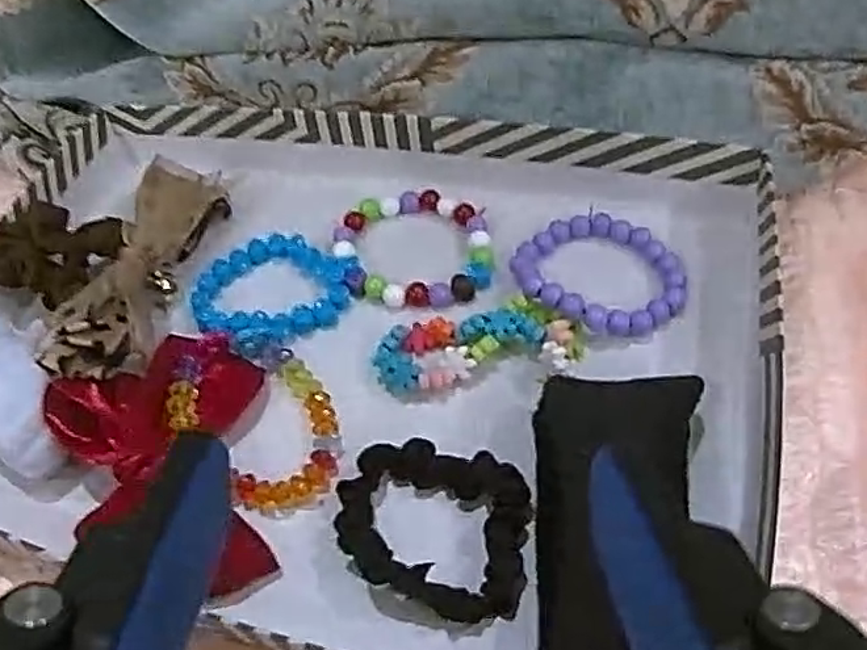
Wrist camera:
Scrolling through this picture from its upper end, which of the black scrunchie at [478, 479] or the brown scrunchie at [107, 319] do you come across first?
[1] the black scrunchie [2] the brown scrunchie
[2] the brown scrunchie
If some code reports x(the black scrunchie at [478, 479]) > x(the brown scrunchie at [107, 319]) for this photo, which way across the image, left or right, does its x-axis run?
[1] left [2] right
[2] right
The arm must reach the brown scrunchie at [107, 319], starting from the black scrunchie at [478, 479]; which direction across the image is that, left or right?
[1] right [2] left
[2] left
